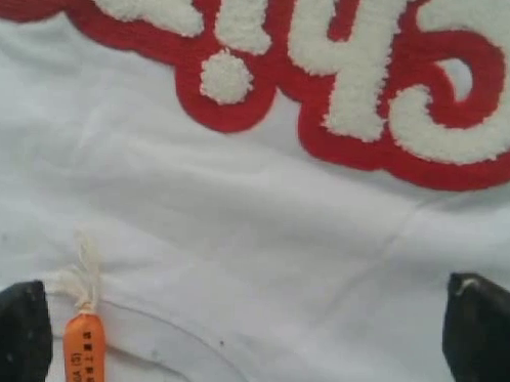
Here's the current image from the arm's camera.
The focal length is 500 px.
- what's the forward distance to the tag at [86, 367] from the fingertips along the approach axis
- Approx. 4.7 cm
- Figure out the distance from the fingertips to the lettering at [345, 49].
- Approx. 11.3 cm
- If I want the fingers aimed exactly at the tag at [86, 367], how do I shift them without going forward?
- 5.7 cm left, 5.6 cm down
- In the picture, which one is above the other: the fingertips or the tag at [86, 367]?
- The fingertips
